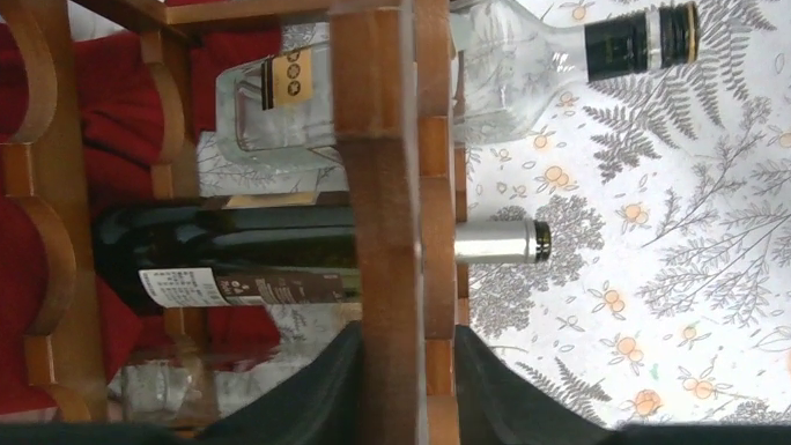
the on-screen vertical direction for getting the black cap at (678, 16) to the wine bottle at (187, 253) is down
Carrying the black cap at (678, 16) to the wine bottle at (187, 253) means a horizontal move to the left in the frame.
